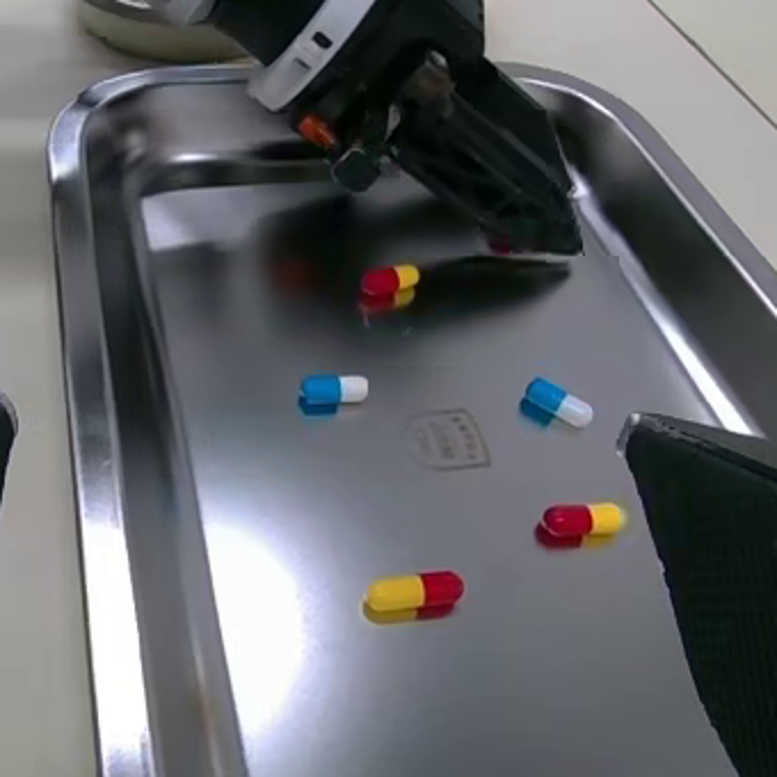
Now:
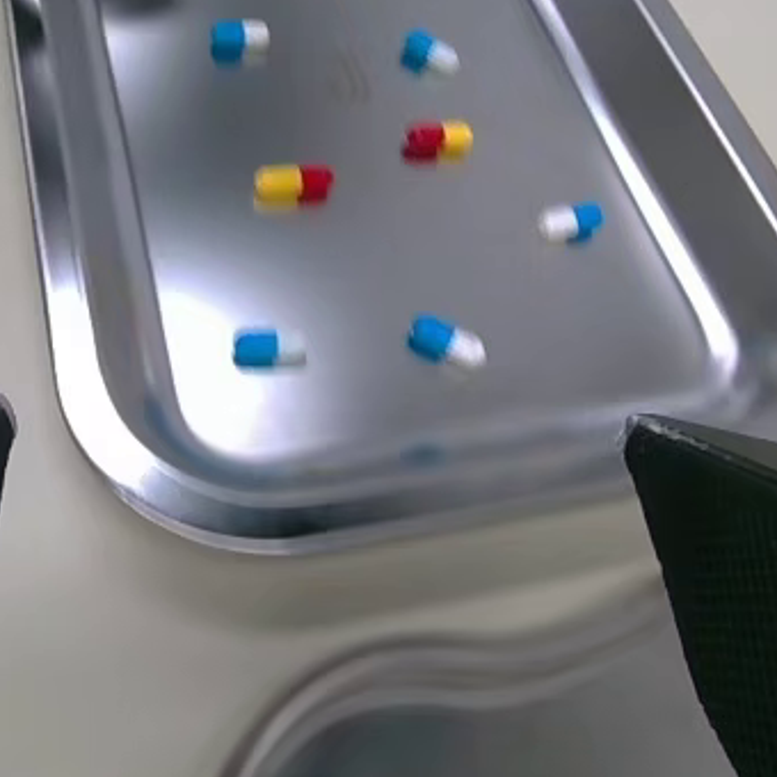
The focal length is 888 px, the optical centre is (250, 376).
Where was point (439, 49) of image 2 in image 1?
[572, 404]
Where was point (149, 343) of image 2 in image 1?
out of view
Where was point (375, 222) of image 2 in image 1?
[516, 642]
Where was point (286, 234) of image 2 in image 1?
[406, 664]
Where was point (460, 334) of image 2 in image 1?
out of view
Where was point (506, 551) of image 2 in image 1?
out of view
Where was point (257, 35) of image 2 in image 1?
[354, 389]
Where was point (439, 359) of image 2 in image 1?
out of view
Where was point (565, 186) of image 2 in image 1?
hidden
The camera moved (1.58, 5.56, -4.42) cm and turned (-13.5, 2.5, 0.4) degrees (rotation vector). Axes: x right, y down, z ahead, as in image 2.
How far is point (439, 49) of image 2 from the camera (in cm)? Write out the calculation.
Same point in image 1: (572, 404)
Lens distortion: small
Without the rotation = (572, 404) rotated by (13.5, -2.5, -0.4) degrees = (534, 191)
Parallax in y = 191 - 49 = 142 px
Pixels from centre = 191 - 376 = -185 px
Depth = (focal length * move down - pixels from centre * move ahead) / parallax = (888 * 5.56 - (-185) * (-4.42)) / 142 = (4937.28 - 817.7) / 142 = 4119.58 / 142 = 29.0 cm
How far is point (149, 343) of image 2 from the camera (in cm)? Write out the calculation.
Same point in image 1: out of view, so can't triangulate
Estimated depth ≈ 22.2 cm
